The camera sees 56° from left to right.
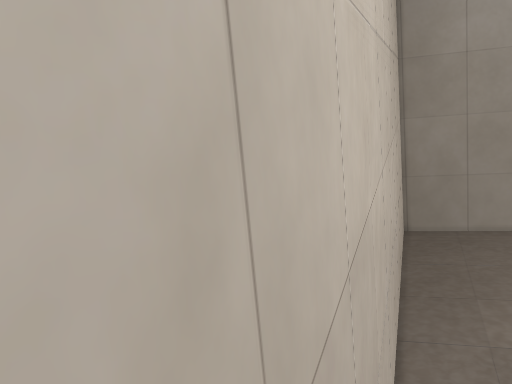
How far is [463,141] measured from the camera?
320.4cm

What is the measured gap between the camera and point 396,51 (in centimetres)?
297.4

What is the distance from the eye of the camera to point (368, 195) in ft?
3.303

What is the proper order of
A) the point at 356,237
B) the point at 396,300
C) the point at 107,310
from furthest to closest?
the point at 396,300 > the point at 356,237 > the point at 107,310

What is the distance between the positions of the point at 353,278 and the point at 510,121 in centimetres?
284.0

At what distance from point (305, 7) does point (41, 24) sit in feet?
1.206

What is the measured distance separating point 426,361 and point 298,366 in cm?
166.1

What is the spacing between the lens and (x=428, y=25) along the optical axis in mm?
3115

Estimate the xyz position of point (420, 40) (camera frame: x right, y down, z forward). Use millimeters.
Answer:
(1073, -988, 3149)

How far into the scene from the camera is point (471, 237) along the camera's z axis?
319.1 cm

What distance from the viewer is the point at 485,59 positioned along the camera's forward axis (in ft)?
10.037

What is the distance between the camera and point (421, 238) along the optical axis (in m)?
3.266

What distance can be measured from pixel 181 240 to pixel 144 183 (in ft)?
0.122

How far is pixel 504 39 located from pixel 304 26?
3.065m

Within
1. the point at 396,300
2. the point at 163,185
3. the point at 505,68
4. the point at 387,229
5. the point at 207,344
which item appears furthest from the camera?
the point at 505,68

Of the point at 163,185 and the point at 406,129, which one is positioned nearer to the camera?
the point at 163,185

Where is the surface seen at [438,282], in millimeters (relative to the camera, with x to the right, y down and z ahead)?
(963, 478, 2547)

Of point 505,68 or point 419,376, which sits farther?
point 505,68

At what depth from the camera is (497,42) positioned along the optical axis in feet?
9.903

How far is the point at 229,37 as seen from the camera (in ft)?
0.873

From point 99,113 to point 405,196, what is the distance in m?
3.425

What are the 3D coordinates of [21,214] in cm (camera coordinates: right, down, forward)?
(-6.0, 0.6, 12.3)

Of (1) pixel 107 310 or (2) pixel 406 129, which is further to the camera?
(2) pixel 406 129
